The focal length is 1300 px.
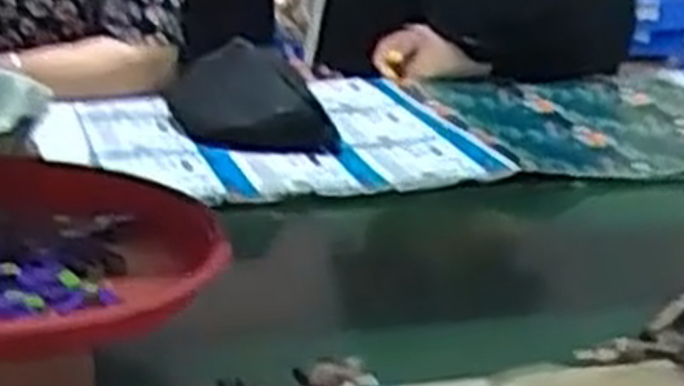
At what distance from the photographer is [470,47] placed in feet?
5.774

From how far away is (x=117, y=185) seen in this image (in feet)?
3.361

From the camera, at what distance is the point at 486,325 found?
1.086 metres

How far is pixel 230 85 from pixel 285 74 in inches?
2.33

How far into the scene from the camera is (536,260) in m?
2.169

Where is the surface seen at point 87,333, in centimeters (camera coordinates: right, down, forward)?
(-15.4, 8.5, 79.0)

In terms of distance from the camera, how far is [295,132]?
1.364m

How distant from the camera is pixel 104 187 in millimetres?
1023

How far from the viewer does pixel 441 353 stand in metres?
1.081

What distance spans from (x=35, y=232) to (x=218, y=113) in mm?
478

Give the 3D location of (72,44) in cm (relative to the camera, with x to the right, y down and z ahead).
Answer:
(-28.7, -15.8, 142.0)

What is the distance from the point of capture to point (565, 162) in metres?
1.461

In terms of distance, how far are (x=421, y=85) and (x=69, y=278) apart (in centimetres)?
89.0

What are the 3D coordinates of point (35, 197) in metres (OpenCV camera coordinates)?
(-0.240, 0.004, 1.037)

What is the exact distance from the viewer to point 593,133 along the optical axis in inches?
61.53
